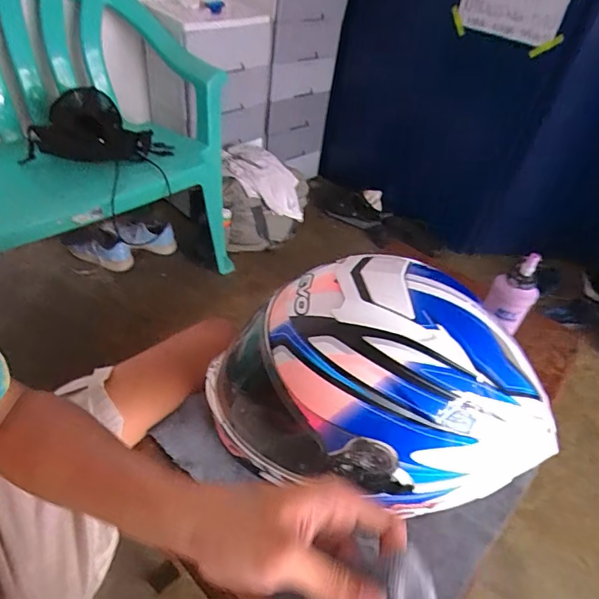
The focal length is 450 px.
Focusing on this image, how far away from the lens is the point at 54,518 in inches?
18.38

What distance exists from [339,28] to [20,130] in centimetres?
96.6

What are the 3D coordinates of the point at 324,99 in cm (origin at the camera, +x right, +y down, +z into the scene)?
(9.0, -72.7, 163.5)

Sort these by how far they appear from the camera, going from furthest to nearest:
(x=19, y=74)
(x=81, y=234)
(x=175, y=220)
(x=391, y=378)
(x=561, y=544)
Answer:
(x=175, y=220) > (x=81, y=234) > (x=19, y=74) > (x=561, y=544) > (x=391, y=378)

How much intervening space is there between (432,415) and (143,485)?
23.1 cm

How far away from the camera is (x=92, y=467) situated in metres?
0.326

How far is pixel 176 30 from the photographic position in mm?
1212

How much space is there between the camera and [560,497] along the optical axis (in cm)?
109.7

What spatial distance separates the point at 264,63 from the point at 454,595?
57.37 inches

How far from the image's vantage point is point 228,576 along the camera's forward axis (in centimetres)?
25.4

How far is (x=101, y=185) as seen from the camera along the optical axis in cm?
108.4

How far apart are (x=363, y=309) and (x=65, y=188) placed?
0.939 m

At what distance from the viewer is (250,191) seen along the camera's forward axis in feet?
4.859

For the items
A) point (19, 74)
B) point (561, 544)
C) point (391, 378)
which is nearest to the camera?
point (391, 378)

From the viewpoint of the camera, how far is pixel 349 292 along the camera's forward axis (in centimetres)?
41.0

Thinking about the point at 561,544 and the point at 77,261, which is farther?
the point at 77,261

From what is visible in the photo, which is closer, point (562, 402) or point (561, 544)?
point (561, 544)

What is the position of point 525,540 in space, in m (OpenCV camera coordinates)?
(0.507, 0.541, 1.007)

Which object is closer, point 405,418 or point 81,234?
point 405,418

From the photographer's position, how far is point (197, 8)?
4.390 feet

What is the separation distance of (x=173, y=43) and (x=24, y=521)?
1.208m

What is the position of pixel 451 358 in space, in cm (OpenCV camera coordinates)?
(13.1, 5.1, 38.9)

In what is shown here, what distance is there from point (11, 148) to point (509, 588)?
1.560m
